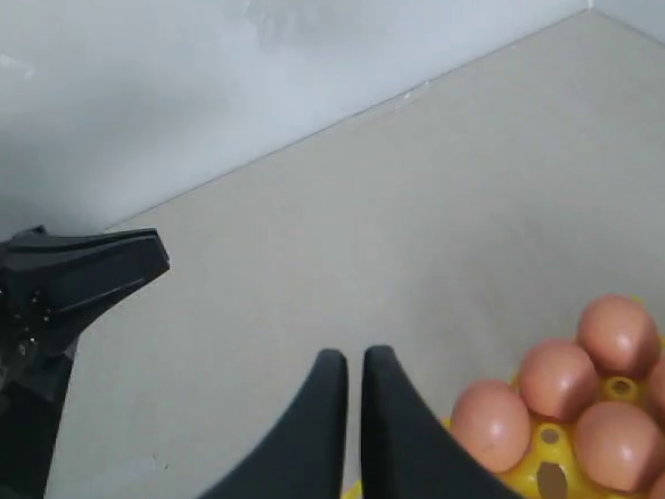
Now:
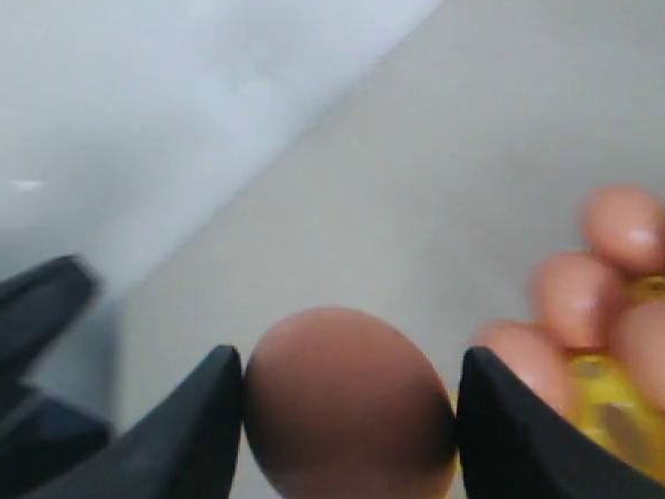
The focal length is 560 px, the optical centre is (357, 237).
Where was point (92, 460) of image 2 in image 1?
on the gripper
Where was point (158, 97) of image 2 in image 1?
[221, 56]
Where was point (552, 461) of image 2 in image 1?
on the gripper
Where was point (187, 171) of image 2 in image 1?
[225, 130]
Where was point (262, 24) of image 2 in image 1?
[337, 17]
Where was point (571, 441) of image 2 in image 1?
on the gripper
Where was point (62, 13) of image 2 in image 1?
out of view
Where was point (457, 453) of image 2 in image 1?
on the gripper
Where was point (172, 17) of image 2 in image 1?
out of view
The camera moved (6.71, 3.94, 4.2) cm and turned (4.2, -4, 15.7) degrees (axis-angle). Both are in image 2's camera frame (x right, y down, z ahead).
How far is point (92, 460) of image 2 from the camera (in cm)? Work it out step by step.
In image 1: it moves with the camera, so can't triangulate
Depth ~ 7.6 cm
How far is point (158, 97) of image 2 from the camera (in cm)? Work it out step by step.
In image 1: (221, 56)
Lens distortion: small
Corrected for the turn = (221, 56) rotated by (-4.2, 4, -15.7) degrees = (227, 139)
Shift in x = 227 - 158 = 69 px
Pixels from centre = 227 - 357 = -130 px
Depth = (focal length * move right - pixels from centre * move ahead) / shift = (560 * 6.71 - (-130) * 4.2) / 69 = (3757.6 - (-546)) / 69 = 4303.6 / 69 = 62.4 cm
